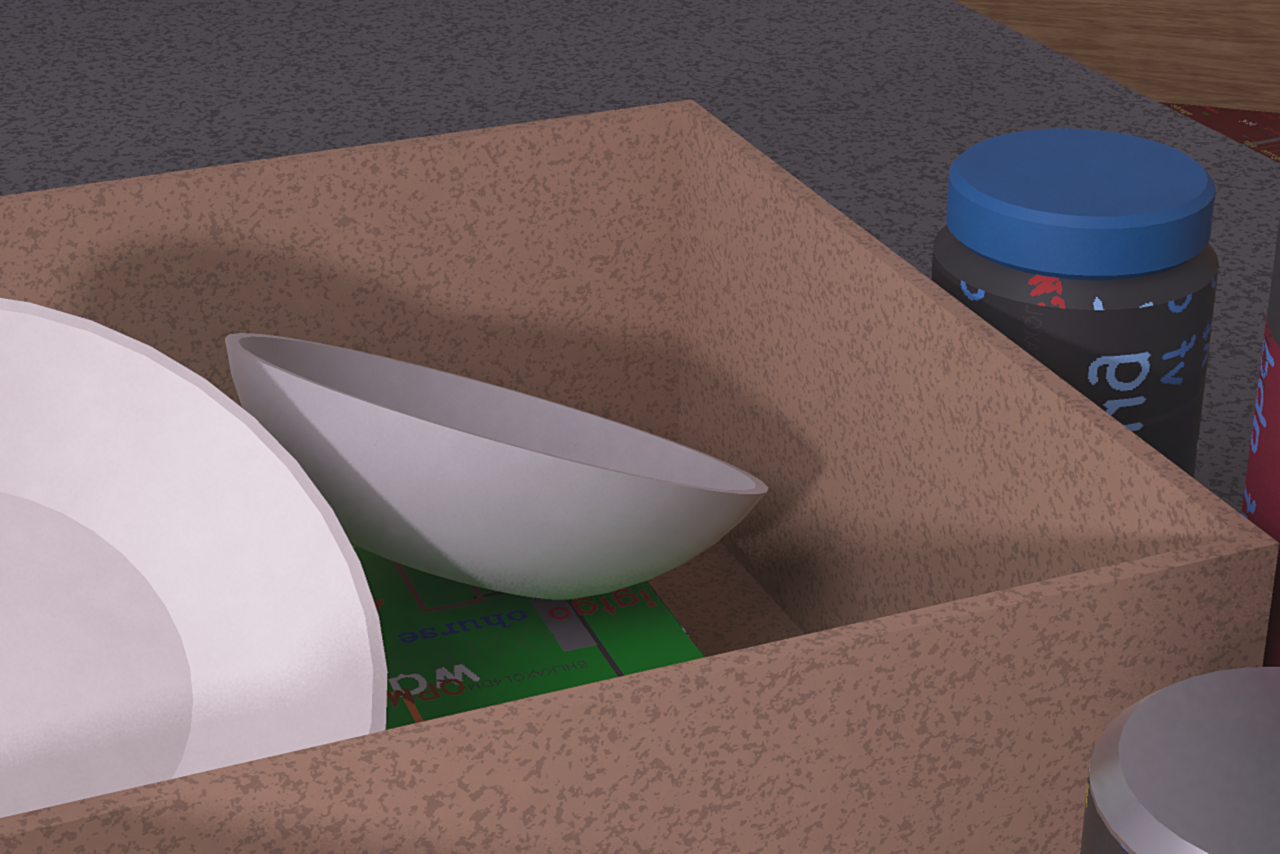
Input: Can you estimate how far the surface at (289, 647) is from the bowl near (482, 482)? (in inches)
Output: Somewhere around 2 in.
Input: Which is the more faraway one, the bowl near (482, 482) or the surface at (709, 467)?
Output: My answer is the surface at (709, 467).
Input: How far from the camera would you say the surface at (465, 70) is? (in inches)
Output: The camera is 41 in from the surface at (465, 70).
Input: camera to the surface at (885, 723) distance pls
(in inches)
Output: 16 in or so.
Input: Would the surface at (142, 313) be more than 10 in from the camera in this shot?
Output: Yes.
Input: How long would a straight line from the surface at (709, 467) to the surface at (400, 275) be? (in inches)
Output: Best guess: 4 in.
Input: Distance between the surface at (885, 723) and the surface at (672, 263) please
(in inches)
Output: Best guess: 10 in.
